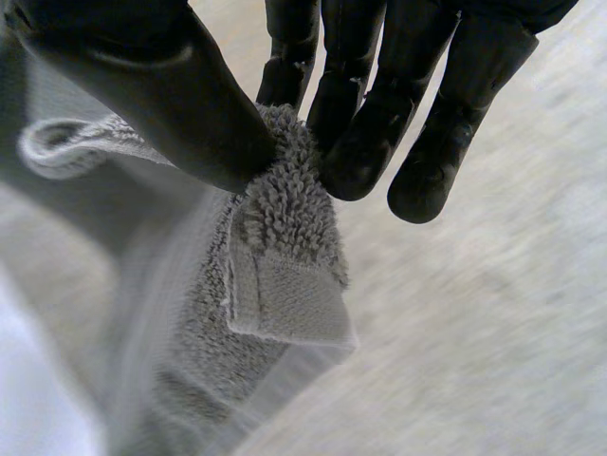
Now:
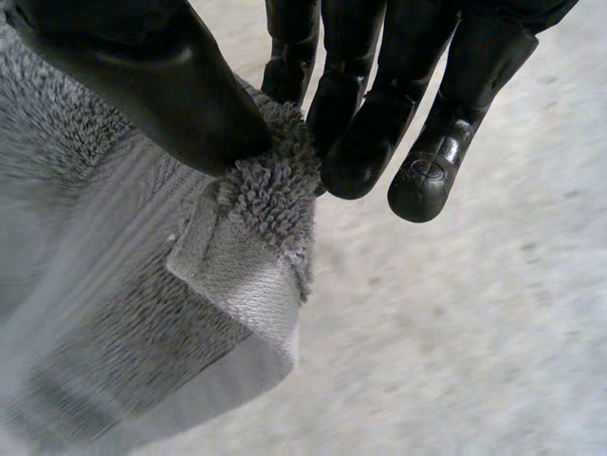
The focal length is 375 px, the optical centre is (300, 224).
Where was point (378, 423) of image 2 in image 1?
out of view
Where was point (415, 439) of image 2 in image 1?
out of view
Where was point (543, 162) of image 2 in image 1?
out of view
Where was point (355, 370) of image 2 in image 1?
[571, 399]
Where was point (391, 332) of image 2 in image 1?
[600, 348]
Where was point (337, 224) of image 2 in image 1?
[495, 247]
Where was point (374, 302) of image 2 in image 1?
[566, 319]
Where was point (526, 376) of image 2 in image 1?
out of view
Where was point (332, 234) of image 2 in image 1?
[493, 258]
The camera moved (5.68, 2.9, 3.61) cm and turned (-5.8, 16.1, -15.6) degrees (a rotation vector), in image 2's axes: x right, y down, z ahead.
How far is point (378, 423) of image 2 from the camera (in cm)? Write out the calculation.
In image 1: out of view, so can't triangulate
Depth by eye ≈ 51.0 cm
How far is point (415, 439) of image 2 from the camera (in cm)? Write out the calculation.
In image 1: out of view, so can't triangulate
Depth by eye ≈ 51.2 cm
